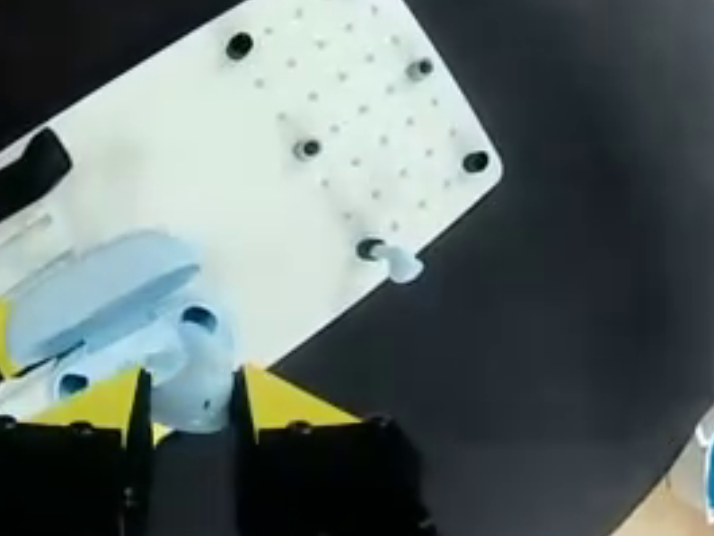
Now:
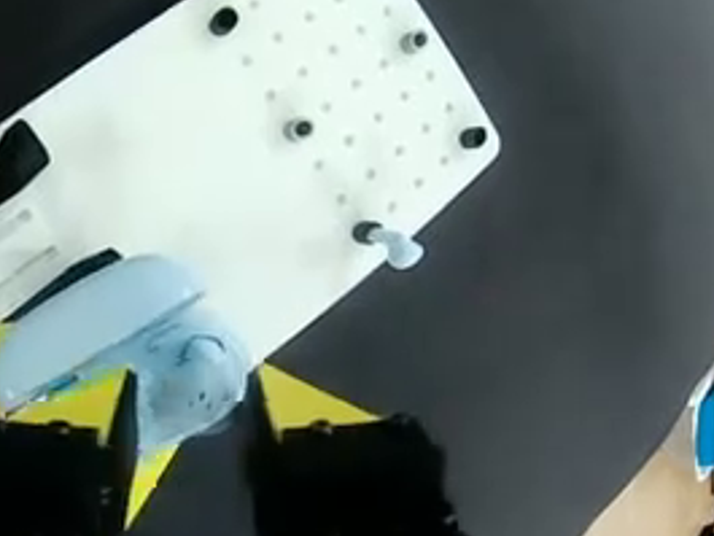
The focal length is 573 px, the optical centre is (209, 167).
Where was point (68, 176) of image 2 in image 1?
[89, 184]
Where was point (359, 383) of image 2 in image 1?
[358, 396]
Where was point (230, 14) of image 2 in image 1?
[245, 40]
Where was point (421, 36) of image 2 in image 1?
[427, 65]
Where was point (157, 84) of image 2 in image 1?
[175, 103]
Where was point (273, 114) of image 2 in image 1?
[283, 134]
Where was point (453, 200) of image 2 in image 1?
[456, 221]
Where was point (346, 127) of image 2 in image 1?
[353, 149]
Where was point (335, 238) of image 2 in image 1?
[340, 253]
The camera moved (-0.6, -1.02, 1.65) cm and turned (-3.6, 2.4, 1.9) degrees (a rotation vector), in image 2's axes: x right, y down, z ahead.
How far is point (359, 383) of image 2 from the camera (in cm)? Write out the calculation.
Same point in image 1: (358, 396)
Lens distortion: too large to triangulate
Depth ≈ 27.3 cm
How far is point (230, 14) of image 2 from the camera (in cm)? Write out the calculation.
Same point in image 1: (245, 40)
Lens distortion: small
Corrected for the turn = (245, 40) rotated by (3.6, -2.4, -1.9) degrees = (216, 1)
Shift in x = 216 − 230 = -14 px
Pixels from centre = 216 − 209 = 7 px
Depth = (focal length × move right − pixels from centre × move ahead) / shift = (573 × (-0.6) − 7 × 1.65) / (-14) = (-343.8 − 11.55) / (-14) = -355.35 / (-14) = 25.4 cm
